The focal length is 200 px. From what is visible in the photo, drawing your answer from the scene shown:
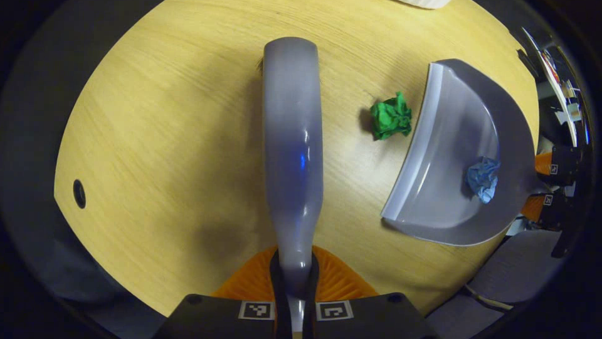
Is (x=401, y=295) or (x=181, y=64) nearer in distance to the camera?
(x=401, y=295)

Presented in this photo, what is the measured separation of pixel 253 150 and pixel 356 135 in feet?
0.31

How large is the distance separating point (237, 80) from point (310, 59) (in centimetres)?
9.9

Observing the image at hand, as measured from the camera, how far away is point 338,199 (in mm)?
181

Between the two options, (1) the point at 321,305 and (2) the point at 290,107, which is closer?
(1) the point at 321,305

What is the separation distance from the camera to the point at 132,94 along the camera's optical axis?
173 mm

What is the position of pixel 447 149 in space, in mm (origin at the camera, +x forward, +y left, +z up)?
(172, -156, 22)

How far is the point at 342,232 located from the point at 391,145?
0.11 m

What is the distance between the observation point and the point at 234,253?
186mm

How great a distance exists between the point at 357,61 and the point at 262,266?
219mm

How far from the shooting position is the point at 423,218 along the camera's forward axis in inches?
7.06

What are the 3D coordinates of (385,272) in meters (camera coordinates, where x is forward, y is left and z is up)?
(0.189, -0.097, -0.136)

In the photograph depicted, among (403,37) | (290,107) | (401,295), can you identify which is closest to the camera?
(401,295)

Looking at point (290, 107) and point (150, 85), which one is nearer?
point (290, 107)

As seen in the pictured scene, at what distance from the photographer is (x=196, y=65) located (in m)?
0.17

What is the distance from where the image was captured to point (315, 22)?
16.9cm

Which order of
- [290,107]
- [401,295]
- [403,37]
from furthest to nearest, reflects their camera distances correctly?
[403,37] > [290,107] > [401,295]

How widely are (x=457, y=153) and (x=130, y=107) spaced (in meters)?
0.40

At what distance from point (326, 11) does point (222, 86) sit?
0.532 feet

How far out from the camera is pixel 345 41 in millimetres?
170

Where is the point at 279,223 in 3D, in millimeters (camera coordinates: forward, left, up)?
(107, 12, -34)

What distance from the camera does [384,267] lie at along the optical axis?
0.616ft

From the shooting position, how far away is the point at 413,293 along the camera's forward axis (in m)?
0.19
